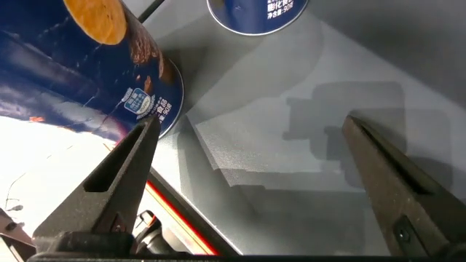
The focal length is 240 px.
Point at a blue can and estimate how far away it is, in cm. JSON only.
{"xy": [251, 17], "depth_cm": 13.1}
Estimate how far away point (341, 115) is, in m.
0.131
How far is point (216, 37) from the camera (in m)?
0.151
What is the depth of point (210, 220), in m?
0.127
